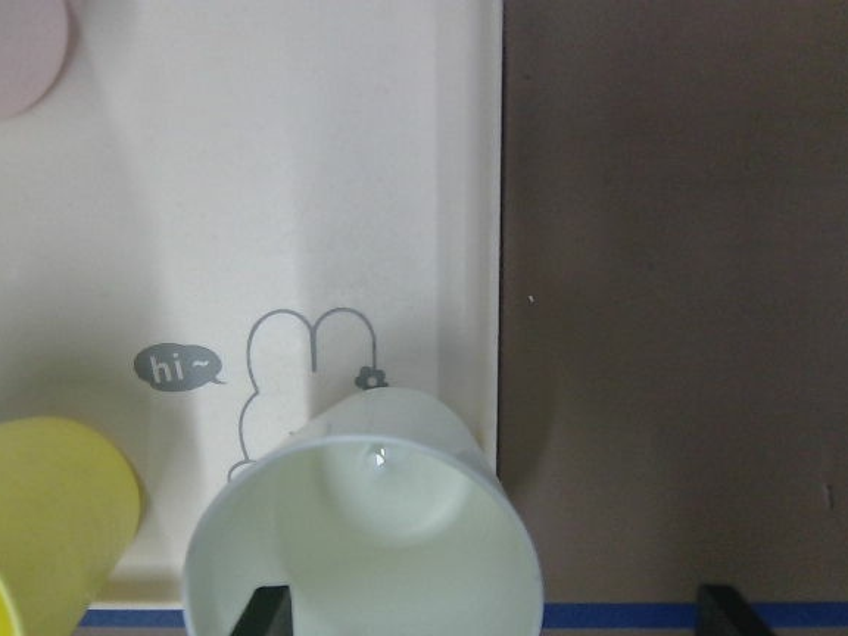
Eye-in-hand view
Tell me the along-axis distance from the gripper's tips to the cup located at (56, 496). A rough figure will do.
approximately 2 cm

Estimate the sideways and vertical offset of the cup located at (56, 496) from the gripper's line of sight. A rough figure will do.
left by 12 cm, up by 2 cm

